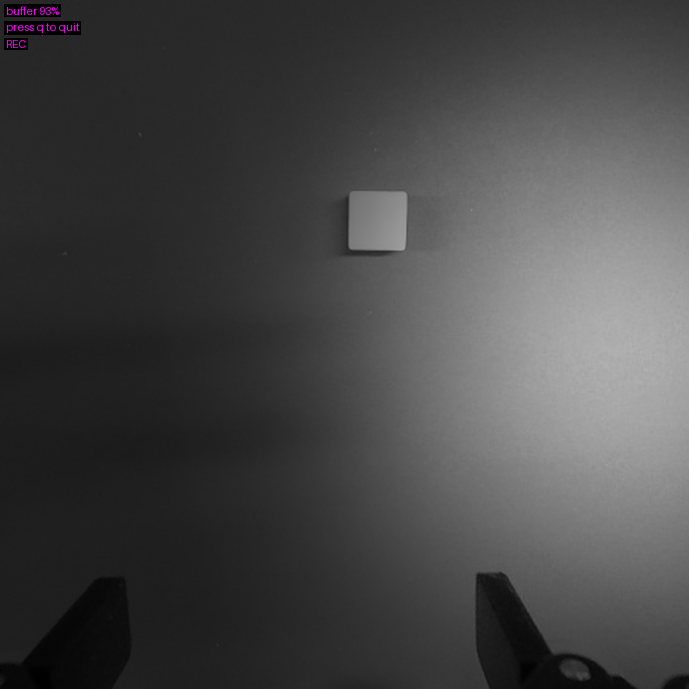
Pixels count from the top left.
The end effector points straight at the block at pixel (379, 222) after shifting 5 centimeters to the right and 15 centimeters up.
